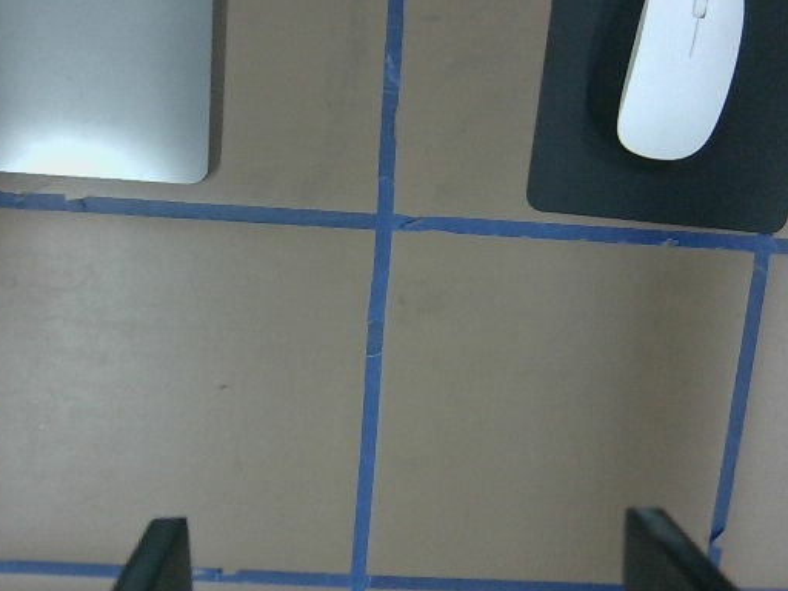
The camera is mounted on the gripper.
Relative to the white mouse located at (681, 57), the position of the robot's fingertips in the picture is lower.
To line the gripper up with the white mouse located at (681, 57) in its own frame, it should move 17.3 centimetres right and 14.9 centimetres up.
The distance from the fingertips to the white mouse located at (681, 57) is 34.4 centimetres.
